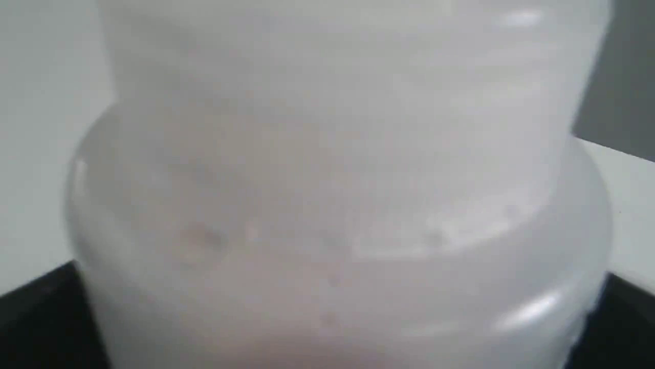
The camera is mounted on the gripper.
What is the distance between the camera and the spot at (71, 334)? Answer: 90 mm
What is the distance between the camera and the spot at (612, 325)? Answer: 85 mm
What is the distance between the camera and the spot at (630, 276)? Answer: 265 mm
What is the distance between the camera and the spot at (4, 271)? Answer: 209 mm
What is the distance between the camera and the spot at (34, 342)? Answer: 79 mm
